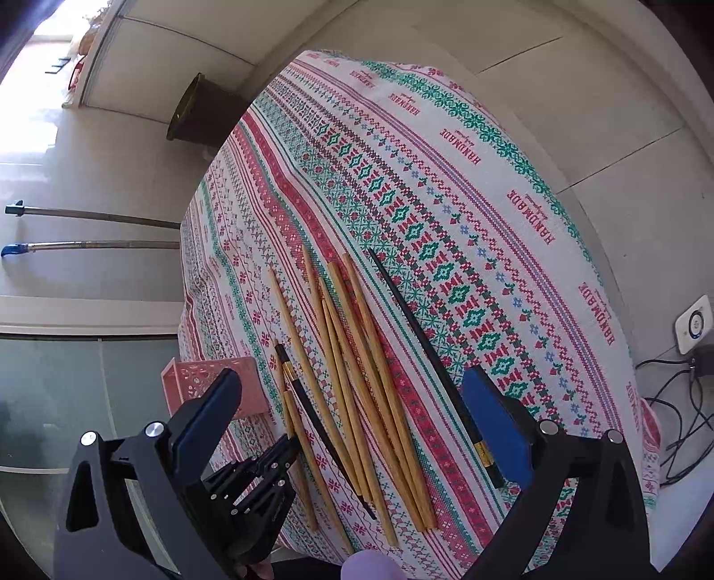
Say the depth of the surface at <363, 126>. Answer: 21.4 cm
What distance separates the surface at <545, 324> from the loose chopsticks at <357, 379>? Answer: 14.1 cm
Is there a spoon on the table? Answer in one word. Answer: No
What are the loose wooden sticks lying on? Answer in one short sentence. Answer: They are lying on a patterned tablecloth.
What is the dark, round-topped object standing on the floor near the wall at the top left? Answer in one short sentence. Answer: It is a dark bucket or bin.
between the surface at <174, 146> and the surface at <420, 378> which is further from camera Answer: the surface at <174, 146>
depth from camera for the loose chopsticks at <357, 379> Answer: 20.8 cm
